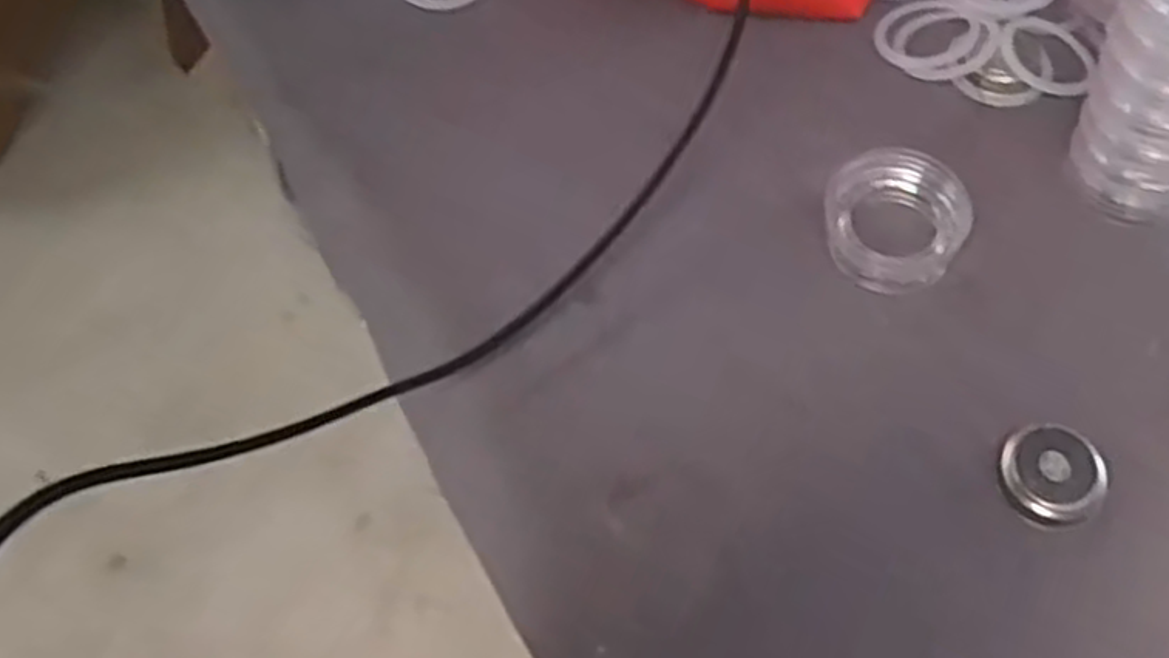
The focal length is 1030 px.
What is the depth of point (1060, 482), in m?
0.43
